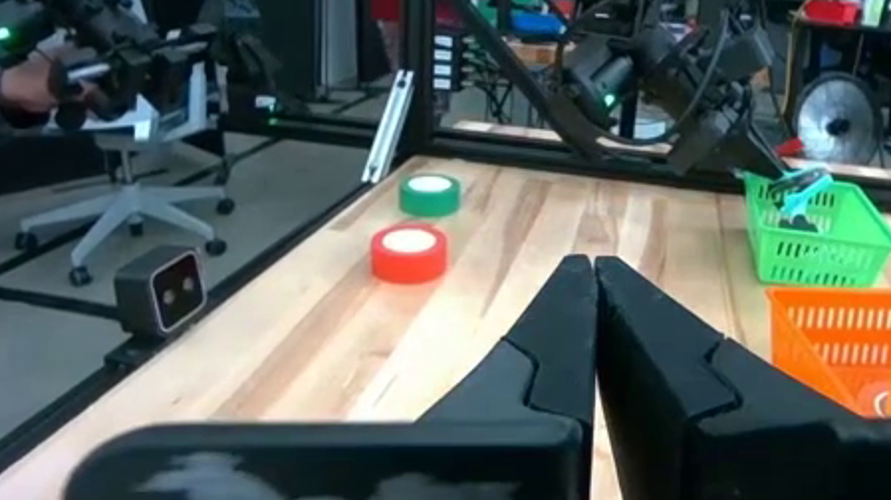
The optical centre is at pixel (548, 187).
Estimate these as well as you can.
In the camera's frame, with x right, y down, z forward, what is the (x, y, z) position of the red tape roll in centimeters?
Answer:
(-10.7, 4.9, 52.8)
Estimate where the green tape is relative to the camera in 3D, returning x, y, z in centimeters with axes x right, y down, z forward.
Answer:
(-11.3, 0.7, 63.7)
